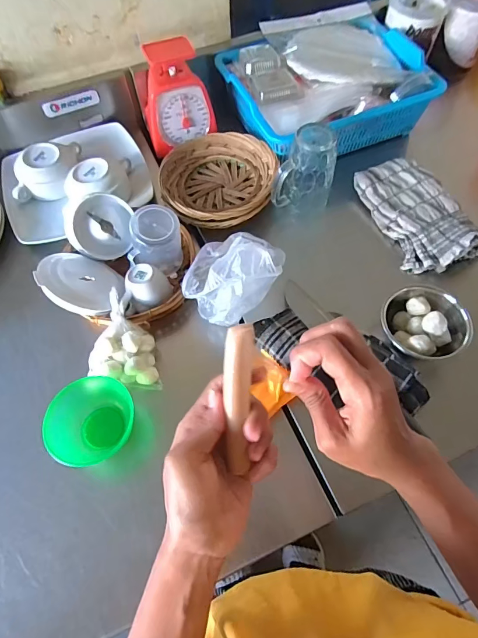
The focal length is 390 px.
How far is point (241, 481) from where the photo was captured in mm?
279

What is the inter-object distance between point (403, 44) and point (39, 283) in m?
0.77

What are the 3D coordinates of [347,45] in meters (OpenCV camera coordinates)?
(0.207, -0.520, 0.736)

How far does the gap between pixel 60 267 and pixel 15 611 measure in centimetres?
39.8

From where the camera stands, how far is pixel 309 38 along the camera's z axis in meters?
0.72

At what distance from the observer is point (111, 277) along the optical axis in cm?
57.1

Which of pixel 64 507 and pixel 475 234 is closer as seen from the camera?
pixel 64 507

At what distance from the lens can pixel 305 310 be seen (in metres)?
0.56

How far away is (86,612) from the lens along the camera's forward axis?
0.41 m

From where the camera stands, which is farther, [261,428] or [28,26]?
[28,26]

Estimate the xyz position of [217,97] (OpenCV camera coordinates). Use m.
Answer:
(-0.048, -0.495, 0.867)

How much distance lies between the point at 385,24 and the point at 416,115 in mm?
239

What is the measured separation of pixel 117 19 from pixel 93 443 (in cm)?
68.5

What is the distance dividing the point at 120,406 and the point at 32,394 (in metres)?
0.13

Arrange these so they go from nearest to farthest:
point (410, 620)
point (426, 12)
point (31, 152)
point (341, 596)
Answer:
point (410, 620) → point (341, 596) → point (31, 152) → point (426, 12)

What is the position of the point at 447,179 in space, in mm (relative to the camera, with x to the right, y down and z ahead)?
(587, -392, 1090)

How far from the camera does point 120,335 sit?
500 millimetres

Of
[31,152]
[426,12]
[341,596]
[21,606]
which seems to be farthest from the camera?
[426,12]

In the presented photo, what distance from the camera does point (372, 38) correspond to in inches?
29.87

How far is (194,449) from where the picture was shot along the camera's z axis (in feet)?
0.82

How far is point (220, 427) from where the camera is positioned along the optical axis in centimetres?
26.4

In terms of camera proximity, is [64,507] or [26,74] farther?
[26,74]

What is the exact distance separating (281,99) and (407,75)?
0.24 meters
